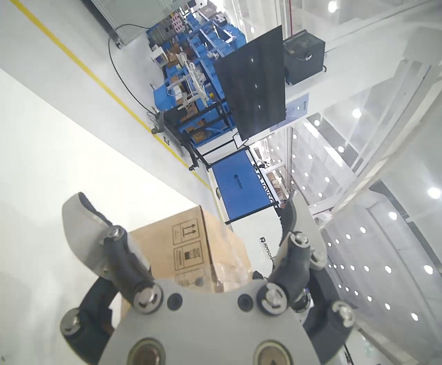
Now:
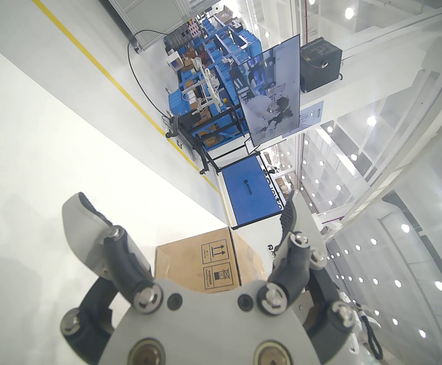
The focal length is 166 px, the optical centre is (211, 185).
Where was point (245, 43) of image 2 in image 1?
[229, 37]
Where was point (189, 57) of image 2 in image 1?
[174, 52]
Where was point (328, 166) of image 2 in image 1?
[316, 158]
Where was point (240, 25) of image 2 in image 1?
[224, 20]
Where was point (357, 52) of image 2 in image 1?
[340, 43]
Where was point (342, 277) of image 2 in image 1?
[335, 266]
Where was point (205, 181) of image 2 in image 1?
[195, 178]
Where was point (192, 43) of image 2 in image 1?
[176, 38]
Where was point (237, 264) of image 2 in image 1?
[207, 242]
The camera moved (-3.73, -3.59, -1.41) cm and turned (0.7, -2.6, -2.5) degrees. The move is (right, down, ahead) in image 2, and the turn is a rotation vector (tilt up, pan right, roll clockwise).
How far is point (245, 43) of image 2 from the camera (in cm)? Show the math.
In image 1: (229, 37)
Lens distortion: too large to triangulate
Depth ≈ 374.3 cm
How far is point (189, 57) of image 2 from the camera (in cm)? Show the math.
In image 1: (174, 52)
Lens distortion: too large to triangulate
Depth ≈ 409.6 cm
